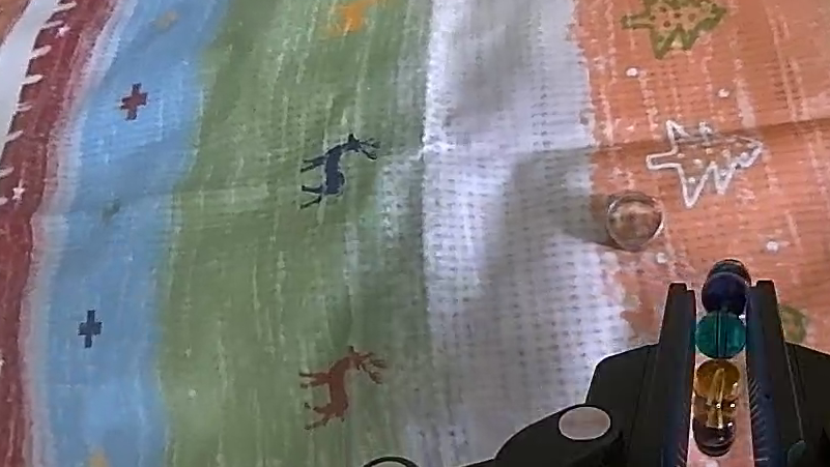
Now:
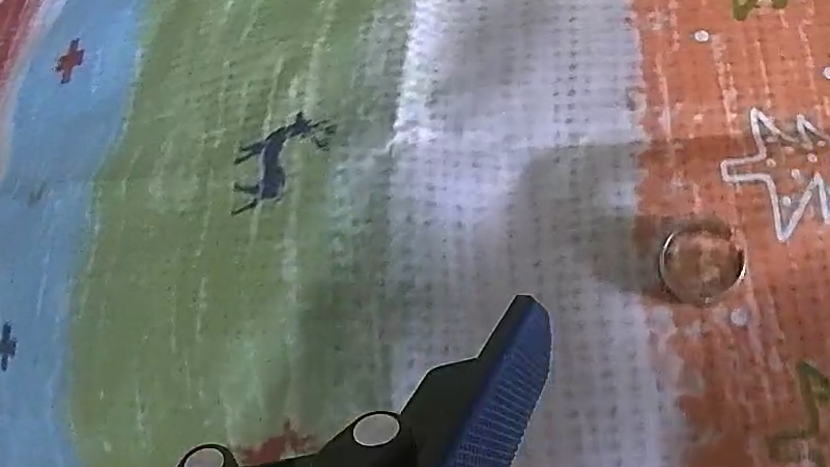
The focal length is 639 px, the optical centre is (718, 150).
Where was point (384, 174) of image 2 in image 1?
[418, 173]
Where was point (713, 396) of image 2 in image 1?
[646, 310]
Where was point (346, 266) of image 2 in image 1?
[394, 237]
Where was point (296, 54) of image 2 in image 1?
[342, 92]
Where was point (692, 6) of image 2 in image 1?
[625, 51]
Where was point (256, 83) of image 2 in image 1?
[312, 114]
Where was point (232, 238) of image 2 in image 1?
[302, 225]
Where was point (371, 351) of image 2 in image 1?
[413, 292]
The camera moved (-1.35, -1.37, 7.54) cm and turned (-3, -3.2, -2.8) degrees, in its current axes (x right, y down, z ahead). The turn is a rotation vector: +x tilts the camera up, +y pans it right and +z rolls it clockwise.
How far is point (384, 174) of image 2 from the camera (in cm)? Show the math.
In image 1: (418, 173)
Lens distortion: too large to triangulate
Depth ≈ 14.6 cm
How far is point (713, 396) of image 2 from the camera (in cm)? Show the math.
In image 1: (646, 310)
Lens distortion: too large to triangulate
Depth ≈ 13.4 cm
